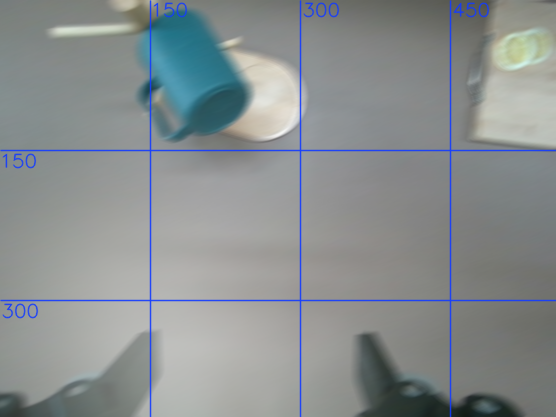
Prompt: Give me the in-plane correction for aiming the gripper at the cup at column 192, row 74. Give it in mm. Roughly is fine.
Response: left by 72 mm, up by 176 mm

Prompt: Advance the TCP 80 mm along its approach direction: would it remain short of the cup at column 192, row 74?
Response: yes

